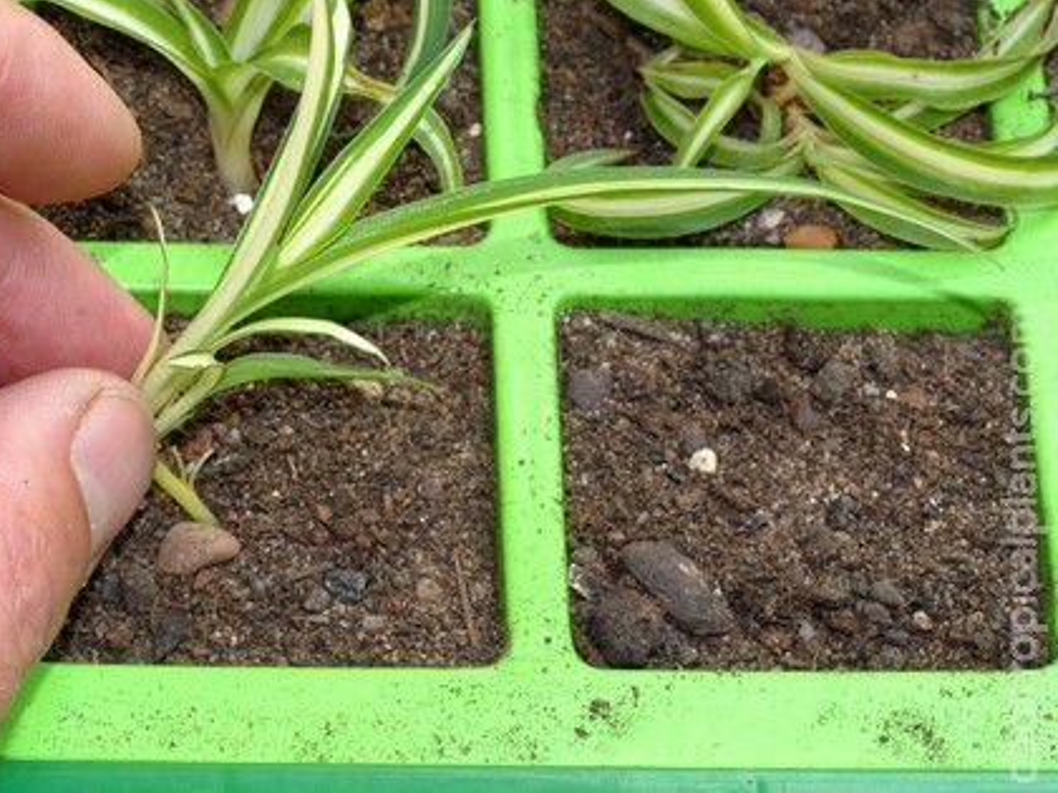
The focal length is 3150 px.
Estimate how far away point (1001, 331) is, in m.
0.45
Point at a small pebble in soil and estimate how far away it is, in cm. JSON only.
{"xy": [678, 587], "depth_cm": 42.3}
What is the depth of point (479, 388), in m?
0.44
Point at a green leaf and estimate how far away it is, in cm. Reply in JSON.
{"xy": [535, 197], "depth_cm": 38.4}
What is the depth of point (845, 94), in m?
0.43
